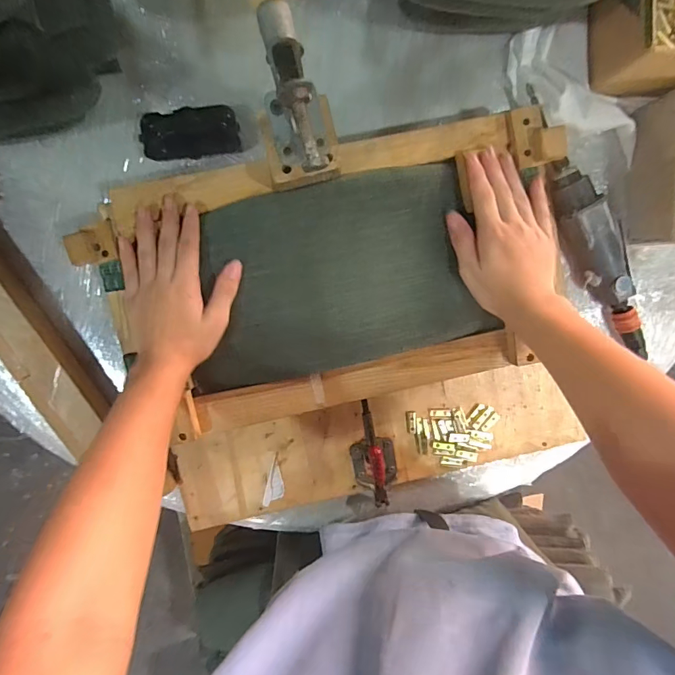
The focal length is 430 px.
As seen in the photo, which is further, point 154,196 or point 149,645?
point 149,645

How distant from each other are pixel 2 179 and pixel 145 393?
34.2cm

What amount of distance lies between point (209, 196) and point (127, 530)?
1.091ft

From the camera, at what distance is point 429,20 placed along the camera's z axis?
1.547 feet

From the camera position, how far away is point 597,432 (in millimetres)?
349

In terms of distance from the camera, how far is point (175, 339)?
17.02 inches

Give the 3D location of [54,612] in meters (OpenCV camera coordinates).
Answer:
(-0.171, 0.166, 0.258)

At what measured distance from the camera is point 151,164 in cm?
52.5

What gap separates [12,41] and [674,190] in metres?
0.654

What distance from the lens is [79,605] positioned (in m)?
0.263

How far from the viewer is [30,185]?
20.03 inches

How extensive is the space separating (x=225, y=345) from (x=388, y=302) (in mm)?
185

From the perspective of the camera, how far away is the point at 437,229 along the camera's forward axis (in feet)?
1.545

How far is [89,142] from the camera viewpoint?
1.639 feet

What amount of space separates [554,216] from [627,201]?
10.2 centimetres

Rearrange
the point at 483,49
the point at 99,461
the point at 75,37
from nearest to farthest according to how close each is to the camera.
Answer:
the point at 99,461, the point at 75,37, the point at 483,49

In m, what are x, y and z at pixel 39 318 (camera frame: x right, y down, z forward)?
(-0.356, -0.023, 0.510)

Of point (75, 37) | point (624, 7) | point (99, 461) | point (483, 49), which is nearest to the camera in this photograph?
point (99, 461)

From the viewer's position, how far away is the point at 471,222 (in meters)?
0.464

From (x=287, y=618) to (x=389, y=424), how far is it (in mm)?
283

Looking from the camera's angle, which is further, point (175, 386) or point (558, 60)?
point (558, 60)

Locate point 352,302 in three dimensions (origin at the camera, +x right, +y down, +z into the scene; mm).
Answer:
(16, -38, 464)

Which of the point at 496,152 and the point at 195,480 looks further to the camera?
the point at 195,480
